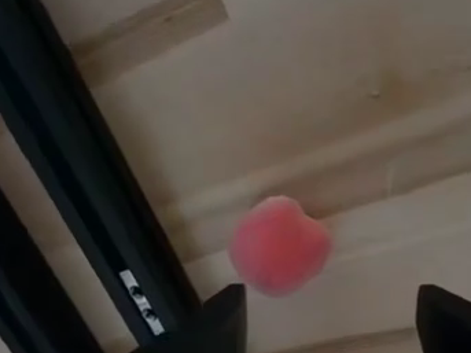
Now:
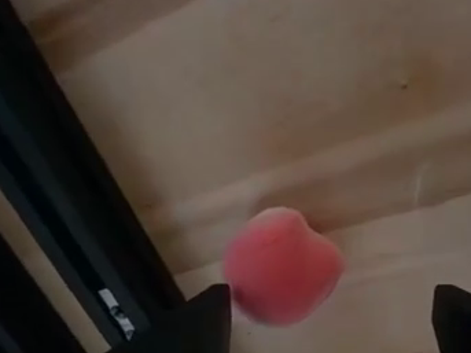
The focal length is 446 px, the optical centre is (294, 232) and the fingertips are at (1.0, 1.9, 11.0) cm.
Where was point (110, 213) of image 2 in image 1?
[133, 205]
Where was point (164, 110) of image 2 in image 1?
[180, 119]
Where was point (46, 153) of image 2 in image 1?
[84, 152]
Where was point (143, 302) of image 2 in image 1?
[160, 283]
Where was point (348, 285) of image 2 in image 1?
[337, 265]
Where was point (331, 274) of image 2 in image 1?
[322, 255]
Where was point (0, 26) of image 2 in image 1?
[51, 49]
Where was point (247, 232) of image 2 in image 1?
[251, 219]
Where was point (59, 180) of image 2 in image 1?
[94, 175]
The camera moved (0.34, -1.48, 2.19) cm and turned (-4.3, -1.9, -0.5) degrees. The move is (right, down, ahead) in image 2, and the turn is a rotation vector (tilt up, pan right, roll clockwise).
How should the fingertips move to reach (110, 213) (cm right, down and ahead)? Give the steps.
In image 1: (133, 205)
Lens distortion: small
Without the rotation = (133, 205) rotated by (4.3, 1.9, 0.5) degrees = (149, 170)
Parallax in y = 170 − 213 = -43 px
Pixels from centre = 170 − 232 = -62 px
Depth = (focal length × move down − pixels from centre × move ahead) / parallax = (446 × (-1.48) − (-62) × 2.19) / (-43) = (-660.08 − (-135.78)) / (-43) = -524.3 / (-43) = 12.2 cm
Right of the camera = (x − centre x) × depth / focal length = (110 − 294) × 12.2 / 446 = -5.0 cm
Down from the camera = (y − centre y) × depth / focal length = (213 − 232) × 12.2 / 446 = -0.5 cm
From the fingertips = (right, down, depth) − fingertips = (-5.0, -0.5, 12.2) − (1.0, 1.9, 11.0) = (-6.0, -2.4, 1.2) cm
Between the fingers? no
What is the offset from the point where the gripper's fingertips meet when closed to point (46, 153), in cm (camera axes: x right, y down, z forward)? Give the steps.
In image 1: (84, 152)
Lens distortion: small
Without the rotation = (84, 152) rotated by (4.3, 1.9, 0.5) degrees = (99, 117)
Parallax in x = 99 − 46 = 53 px
Pixels from centre = 99 − 294 = -195 px
Depth = (focal length × move right − pixels from centre × move ahead) / parallax = (446 × 0.34 − (-195) × 2.19) / 53 = (151.64 − (-427.05)) / 53 = 578.69 / 53 = 10.9 cm
Right of the camera = (x − centre x) × depth / focal length = (46 − 294) × 10.9 / 446 = -6.1 cm
Down from the camera = (y − centre y) × depth / focal length = (153 − 232) × 10.9 / 446 = -1.9 cm
From the fingertips = (right, down, depth) − fingertips = (-6.1, -1.9, 10.9) − (1.0, 1.9, 11.0) = (-7.1, -3.8, -0.1) cm
Between the fingers? no
